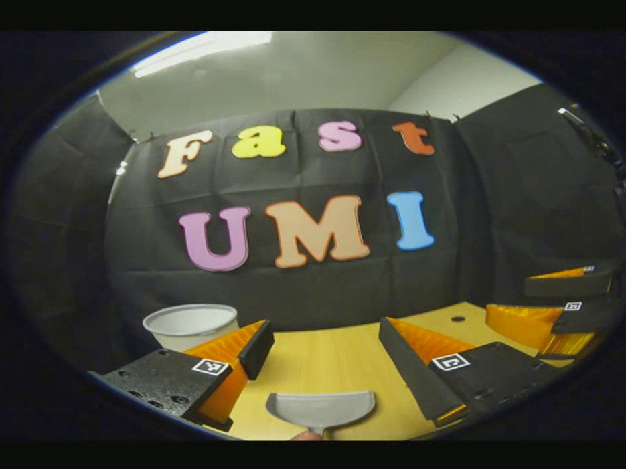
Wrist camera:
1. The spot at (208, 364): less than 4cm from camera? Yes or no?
No.
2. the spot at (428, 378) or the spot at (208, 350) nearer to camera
The spot at (428, 378).
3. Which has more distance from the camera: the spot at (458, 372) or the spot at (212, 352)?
The spot at (212, 352).
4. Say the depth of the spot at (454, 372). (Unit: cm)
5.0cm.
